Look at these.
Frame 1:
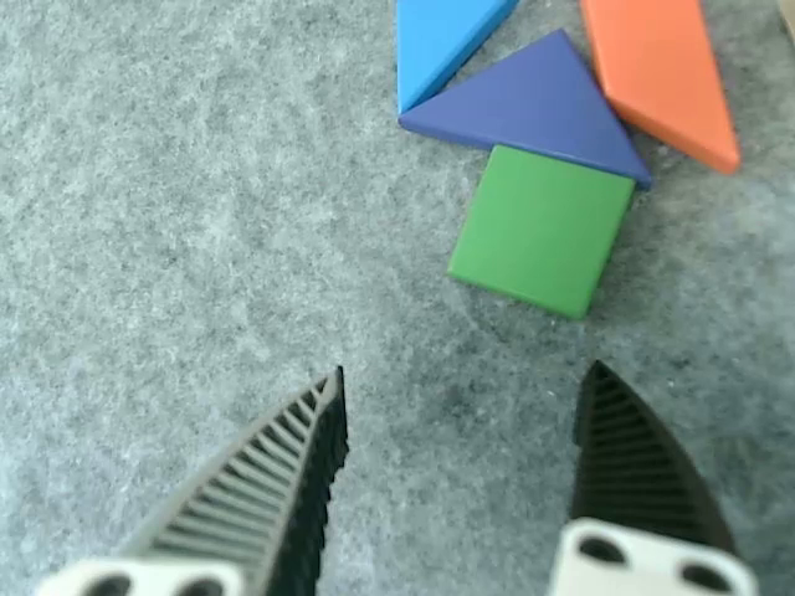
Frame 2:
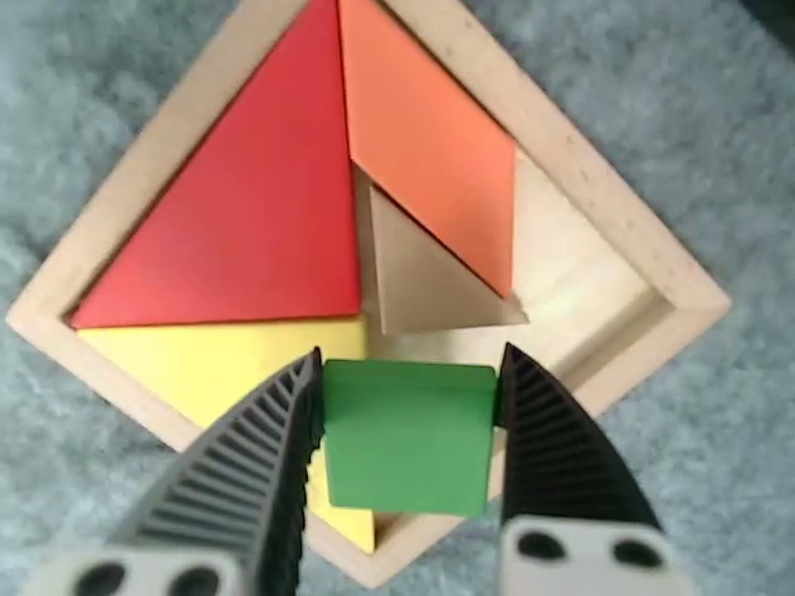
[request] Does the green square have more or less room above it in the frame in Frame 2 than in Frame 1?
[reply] more
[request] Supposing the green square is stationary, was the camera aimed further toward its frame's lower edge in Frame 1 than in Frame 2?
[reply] yes
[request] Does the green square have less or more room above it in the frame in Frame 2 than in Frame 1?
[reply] more
